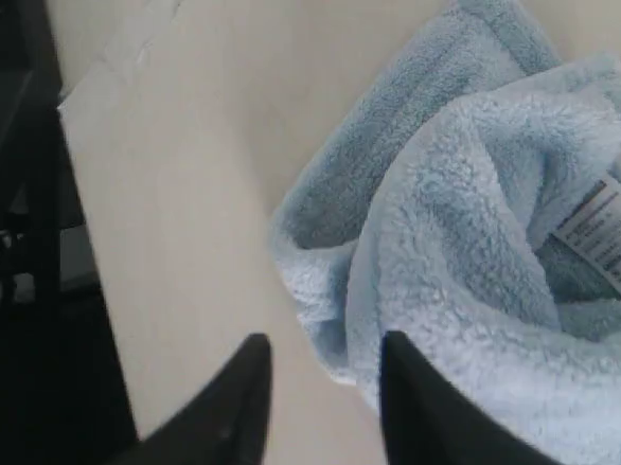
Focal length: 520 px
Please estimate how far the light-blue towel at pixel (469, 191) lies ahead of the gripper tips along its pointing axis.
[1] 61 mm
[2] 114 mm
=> [1]
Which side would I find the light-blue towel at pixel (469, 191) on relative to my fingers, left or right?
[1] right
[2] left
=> [1]
